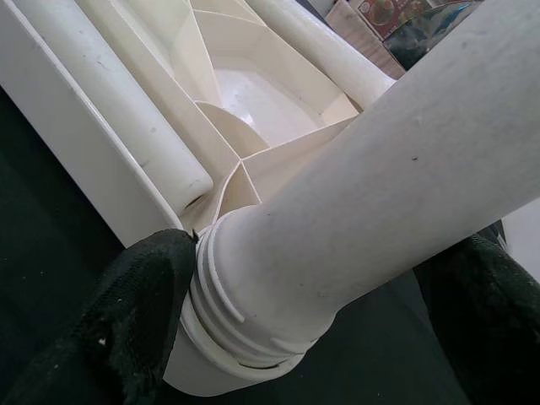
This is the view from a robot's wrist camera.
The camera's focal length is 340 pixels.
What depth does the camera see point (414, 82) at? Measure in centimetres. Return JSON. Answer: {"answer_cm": 6.2}
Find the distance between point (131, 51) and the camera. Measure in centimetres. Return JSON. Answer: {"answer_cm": 15.8}
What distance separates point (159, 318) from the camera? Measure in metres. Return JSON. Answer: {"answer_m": 0.073}
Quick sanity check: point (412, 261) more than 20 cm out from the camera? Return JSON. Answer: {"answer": false}
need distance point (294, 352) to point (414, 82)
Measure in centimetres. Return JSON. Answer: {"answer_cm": 6.7}
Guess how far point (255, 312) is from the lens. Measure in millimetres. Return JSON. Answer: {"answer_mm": 81}
